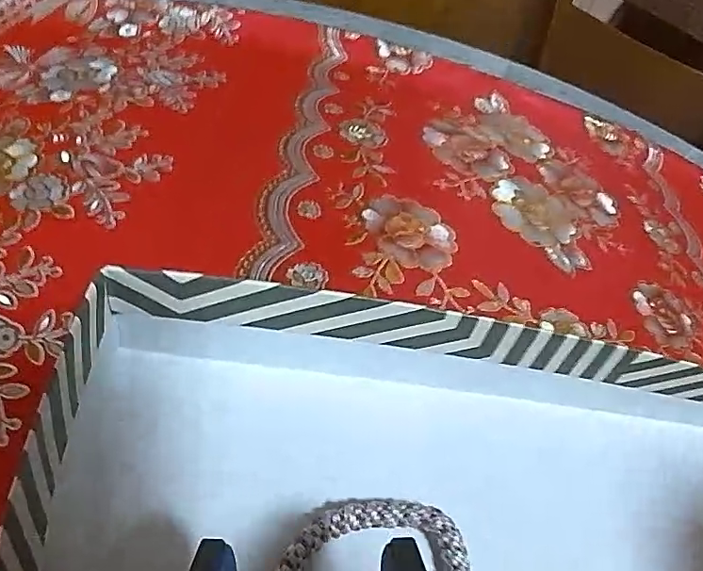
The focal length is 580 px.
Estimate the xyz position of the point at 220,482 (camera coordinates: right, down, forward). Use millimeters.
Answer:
(-37, 55, 154)

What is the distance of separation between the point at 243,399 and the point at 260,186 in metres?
0.120

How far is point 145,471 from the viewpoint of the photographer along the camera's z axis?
0.490 ft

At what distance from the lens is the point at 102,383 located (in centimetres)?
15.7

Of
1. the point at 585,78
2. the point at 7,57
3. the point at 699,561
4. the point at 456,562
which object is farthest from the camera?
the point at 585,78

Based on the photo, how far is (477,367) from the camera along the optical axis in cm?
19.0

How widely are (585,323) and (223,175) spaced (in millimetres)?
178

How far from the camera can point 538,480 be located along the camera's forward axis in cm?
18.1

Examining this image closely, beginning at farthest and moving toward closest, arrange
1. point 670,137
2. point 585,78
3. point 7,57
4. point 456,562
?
point 585,78
point 670,137
point 7,57
point 456,562

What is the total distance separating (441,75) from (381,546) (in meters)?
0.336

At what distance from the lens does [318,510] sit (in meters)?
0.155

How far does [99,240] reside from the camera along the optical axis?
21.5cm

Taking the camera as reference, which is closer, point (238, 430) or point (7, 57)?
point (238, 430)

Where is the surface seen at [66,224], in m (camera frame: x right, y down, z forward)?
(-0.115, -0.029, 0.218)

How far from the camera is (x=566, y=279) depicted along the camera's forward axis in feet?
0.893

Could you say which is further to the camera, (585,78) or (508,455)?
(585,78)

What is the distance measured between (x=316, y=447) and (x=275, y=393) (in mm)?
22

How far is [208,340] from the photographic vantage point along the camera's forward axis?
0.173 m

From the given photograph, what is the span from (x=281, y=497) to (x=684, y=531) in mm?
156

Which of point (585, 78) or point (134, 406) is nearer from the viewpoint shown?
point (134, 406)

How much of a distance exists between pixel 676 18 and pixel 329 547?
90.8 cm

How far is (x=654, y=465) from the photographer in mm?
199

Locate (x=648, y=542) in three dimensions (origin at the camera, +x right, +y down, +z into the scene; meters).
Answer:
(0.110, 0.086, 0.175)
